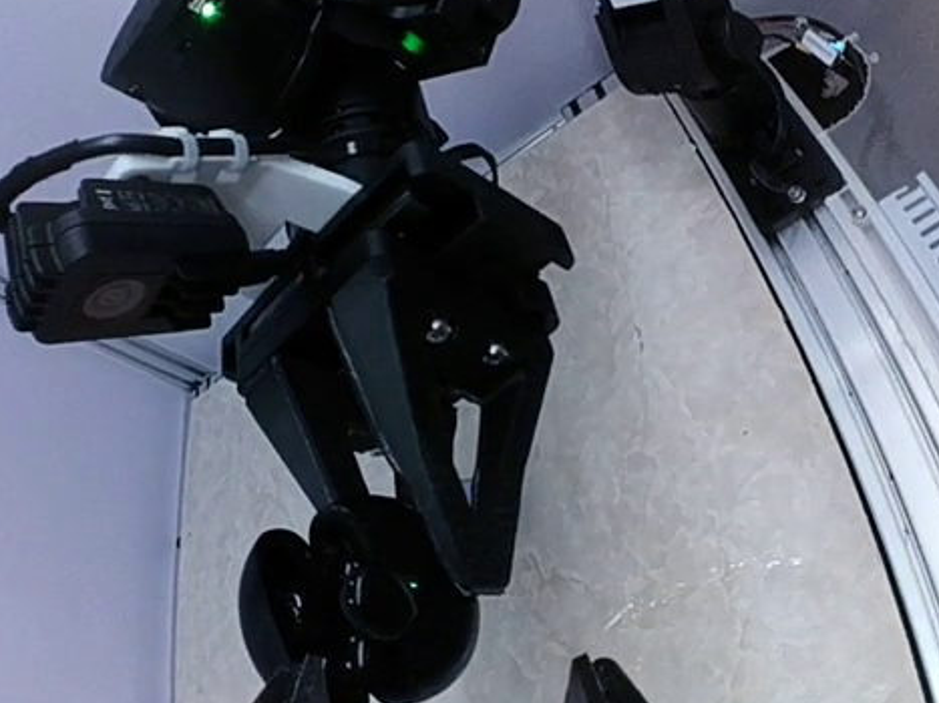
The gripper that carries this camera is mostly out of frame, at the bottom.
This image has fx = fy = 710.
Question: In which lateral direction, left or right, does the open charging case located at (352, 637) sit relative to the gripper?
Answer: I'm going with left.

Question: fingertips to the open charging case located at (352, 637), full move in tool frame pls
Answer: You'd move 0.019 meters to the left, 0.032 meters down and 0.038 meters forward.

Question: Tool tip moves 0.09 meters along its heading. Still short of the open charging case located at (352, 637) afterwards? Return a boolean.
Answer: false

